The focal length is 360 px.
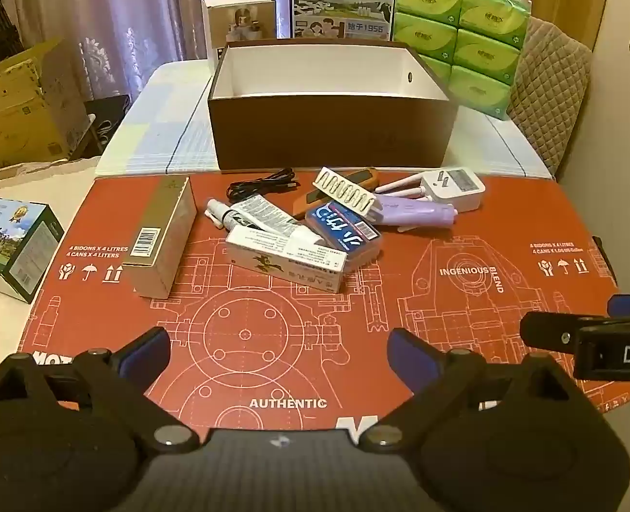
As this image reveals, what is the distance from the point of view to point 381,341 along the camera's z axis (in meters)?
0.350

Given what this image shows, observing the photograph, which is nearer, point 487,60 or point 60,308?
point 60,308

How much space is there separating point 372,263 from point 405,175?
0.179m

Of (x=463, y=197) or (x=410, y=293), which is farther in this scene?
(x=463, y=197)

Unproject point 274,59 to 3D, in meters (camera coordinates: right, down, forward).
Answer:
(-0.068, -0.360, 0.591)

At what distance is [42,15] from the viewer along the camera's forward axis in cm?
107.2

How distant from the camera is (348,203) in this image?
417 mm

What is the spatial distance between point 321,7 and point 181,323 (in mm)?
666

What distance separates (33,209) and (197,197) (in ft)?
1.668

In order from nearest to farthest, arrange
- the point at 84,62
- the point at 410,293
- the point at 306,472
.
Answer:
the point at 306,472, the point at 410,293, the point at 84,62

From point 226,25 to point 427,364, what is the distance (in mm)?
680

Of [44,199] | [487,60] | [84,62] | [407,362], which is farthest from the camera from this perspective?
[84,62]

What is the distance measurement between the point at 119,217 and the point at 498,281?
0.500 metres

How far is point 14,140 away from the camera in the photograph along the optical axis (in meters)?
0.896

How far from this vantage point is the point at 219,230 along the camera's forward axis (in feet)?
1.420

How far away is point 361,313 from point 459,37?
0.563 m

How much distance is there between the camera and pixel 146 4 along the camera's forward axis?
120.3 centimetres

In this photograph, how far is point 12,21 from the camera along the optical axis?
103.6 centimetres

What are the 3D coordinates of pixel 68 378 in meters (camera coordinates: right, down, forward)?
(-0.062, 0.032, 0.073)

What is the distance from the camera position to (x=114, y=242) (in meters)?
0.411

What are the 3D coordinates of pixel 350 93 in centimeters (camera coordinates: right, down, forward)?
(7.5, -31.9, 66.0)

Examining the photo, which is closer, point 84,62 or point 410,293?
point 410,293

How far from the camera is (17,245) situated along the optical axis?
0.574 meters
